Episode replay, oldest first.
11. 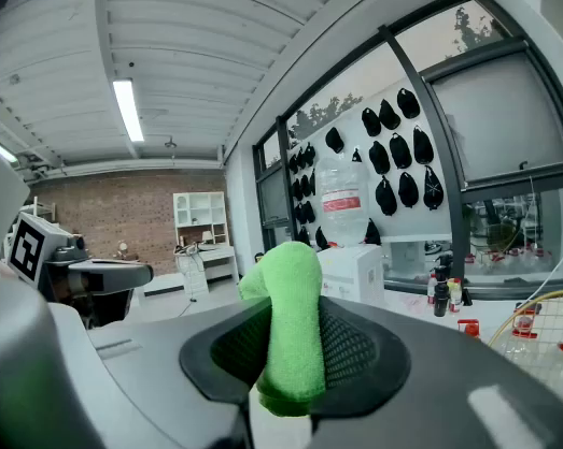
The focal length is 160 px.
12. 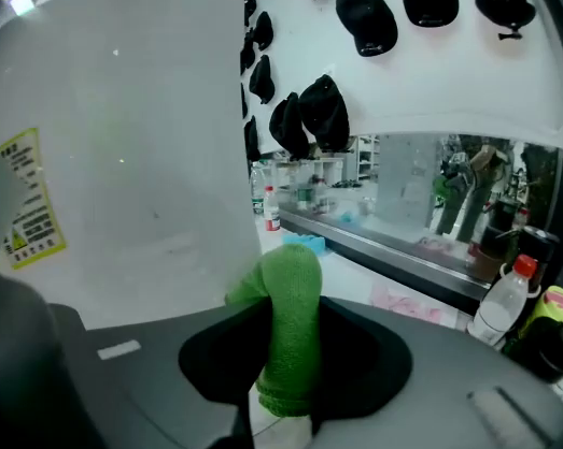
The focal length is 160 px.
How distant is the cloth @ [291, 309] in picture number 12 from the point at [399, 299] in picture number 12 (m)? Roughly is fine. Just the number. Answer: 0.4
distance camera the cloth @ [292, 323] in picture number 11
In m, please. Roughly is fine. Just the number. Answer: 0.1
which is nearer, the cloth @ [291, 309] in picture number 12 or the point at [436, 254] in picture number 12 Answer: cloth @ [291, 309] in picture number 12
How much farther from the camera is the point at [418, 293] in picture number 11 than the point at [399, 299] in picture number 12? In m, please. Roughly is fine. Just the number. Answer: 0.6
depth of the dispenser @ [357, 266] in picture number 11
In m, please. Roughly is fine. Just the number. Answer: 0.7
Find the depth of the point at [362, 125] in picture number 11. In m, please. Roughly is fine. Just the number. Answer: 1.2
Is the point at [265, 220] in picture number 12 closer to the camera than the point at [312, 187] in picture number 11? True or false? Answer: True
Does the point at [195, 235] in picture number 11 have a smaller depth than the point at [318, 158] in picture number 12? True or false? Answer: False
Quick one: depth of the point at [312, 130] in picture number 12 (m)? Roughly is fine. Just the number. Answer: 0.5
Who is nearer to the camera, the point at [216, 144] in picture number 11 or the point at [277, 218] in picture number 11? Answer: point at [277, 218] in picture number 11
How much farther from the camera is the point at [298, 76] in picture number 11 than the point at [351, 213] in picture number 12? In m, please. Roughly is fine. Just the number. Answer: 0.7
